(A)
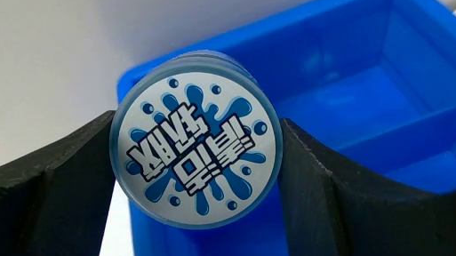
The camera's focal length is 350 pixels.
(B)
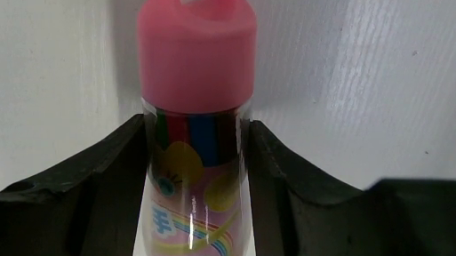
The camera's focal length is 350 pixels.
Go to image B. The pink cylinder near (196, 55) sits 4.9 inches from the camera.
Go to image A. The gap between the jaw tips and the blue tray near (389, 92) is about 6.7 inches.
